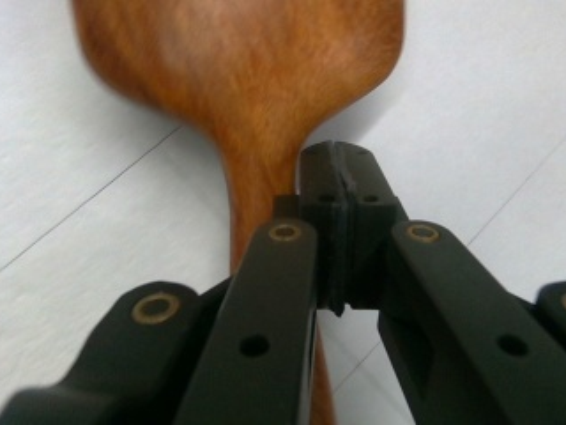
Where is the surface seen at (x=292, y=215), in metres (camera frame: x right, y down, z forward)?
(0.002, 0.001, 0.090)

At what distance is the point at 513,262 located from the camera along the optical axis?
0.425ft

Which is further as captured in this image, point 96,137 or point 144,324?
point 96,137

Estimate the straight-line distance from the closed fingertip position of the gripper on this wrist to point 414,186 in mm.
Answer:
40

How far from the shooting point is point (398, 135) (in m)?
0.129

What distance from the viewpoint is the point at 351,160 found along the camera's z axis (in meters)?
0.102

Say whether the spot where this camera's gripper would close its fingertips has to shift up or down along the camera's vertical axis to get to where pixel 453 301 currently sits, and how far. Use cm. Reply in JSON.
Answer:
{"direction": "down", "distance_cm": 1.9}

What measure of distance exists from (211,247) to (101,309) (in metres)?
0.036

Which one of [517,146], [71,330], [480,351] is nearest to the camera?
[480,351]

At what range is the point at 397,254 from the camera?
2.91 inches

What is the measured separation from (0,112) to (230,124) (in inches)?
2.96

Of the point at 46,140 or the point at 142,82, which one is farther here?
the point at 46,140

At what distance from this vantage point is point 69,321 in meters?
0.113

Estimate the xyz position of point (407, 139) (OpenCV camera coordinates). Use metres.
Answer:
(0.043, -0.025, 0.130)

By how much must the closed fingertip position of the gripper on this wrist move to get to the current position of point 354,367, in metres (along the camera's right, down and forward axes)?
(0.012, 0.054, 0.013)

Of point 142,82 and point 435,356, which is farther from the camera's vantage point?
point 142,82

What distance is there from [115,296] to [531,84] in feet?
0.527

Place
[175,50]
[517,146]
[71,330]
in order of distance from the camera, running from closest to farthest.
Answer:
[175,50]
[71,330]
[517,146]

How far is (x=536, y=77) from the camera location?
0.452 feet

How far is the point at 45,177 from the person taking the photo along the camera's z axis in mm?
117

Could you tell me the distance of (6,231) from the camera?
0.374ft

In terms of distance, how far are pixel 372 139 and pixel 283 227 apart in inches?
2.50

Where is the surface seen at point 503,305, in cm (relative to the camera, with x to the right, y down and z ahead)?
(3.4, 1.4, 5.7)

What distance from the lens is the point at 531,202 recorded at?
0.133m

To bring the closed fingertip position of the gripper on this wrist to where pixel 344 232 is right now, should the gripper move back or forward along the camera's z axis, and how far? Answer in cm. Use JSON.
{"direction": "back", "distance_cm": 2.5}

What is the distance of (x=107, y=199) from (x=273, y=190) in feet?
0.176
